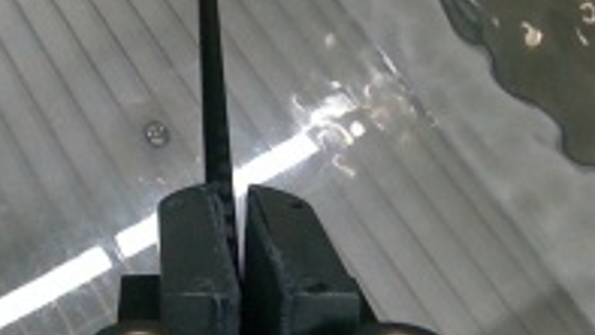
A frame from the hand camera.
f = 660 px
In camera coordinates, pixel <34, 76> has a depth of 187 millimeters.
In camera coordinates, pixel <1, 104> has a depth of 181 millimeters.
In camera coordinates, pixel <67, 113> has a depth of 184 millimeters.
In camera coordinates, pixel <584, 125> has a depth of 166 millimeters.
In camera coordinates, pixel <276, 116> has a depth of 196 millimeters.
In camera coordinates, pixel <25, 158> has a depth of 176 millimeters.
